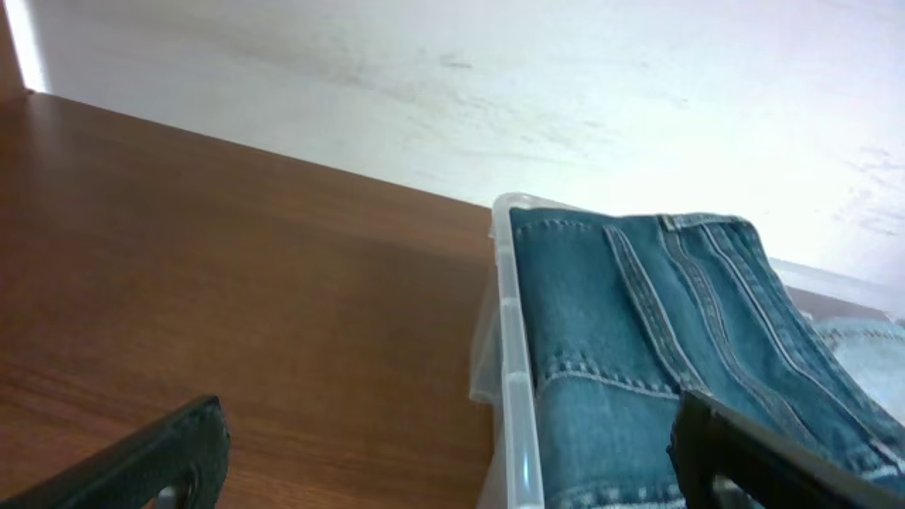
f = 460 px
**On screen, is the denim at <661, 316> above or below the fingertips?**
In the image, the denim at <661, 316> is above the fingertips.

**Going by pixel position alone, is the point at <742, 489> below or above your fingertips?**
In the shot, the point at <742, 489> is below the fingertips.

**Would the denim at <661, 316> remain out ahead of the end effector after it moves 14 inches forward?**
no

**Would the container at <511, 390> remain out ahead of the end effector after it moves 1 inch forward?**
yes

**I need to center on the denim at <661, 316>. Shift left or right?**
Should be right.

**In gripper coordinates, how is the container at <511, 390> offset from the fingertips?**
The gripper should go 1.0 inches right, 2.4 inches down and 3.0 inches forward.

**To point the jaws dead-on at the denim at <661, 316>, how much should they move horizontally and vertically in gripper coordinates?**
Aligning the claw with the denim at <661, 316> in gripper coordinates takes 4.6 inches right and 2.8 inches down.

